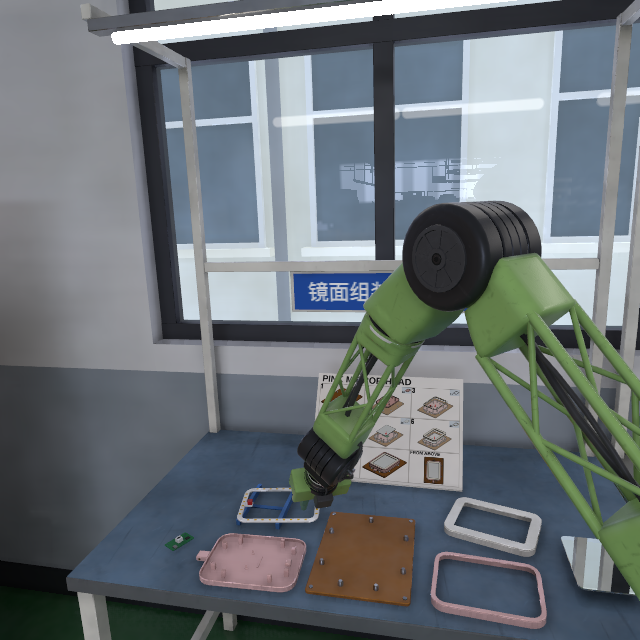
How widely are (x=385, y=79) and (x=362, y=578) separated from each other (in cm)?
134.3

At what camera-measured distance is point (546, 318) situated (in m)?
0.55

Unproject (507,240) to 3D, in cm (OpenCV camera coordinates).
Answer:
(20.3, -8.6, 56.5)

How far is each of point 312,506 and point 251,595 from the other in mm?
331

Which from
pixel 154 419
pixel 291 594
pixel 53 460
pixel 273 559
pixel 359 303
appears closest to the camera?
pixel 291 594

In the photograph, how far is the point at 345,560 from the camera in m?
1.13

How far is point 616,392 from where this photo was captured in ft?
4.98

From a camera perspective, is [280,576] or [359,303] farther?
[359,303]

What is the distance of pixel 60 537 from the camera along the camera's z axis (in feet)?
6.99

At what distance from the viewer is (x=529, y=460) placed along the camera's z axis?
1543 millimetres

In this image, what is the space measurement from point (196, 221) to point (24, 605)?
1760 millimetres

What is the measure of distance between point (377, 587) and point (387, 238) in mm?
1009

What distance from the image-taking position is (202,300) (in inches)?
67.17

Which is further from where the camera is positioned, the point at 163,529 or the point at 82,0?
the point at 82,0

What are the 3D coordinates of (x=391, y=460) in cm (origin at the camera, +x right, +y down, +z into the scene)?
(19.9, 39.1, 145.1)

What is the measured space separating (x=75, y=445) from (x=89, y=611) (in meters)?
0.97

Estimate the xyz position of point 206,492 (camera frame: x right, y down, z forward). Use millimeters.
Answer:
(-312, 474, 1432)

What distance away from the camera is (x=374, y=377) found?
5.022 feet

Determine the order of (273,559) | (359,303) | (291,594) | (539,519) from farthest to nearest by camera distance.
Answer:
(359,303)
(539,519)
(273,559)
(291,594)

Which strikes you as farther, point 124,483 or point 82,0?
point 124,483

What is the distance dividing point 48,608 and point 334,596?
168.2cm

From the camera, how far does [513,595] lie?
1.02 meters

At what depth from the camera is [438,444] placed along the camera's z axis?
56.53 inches
